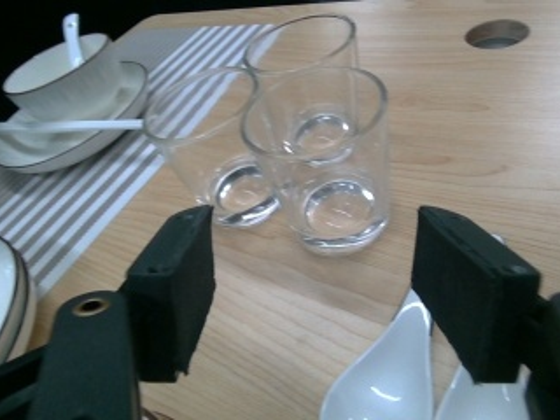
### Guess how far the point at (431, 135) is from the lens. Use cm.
27.1

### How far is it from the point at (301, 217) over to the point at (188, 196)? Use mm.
129

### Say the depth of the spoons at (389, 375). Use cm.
16.5

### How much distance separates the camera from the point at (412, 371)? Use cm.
16.4

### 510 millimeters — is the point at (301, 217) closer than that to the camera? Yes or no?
Yes

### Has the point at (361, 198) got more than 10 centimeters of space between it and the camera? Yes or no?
Yes

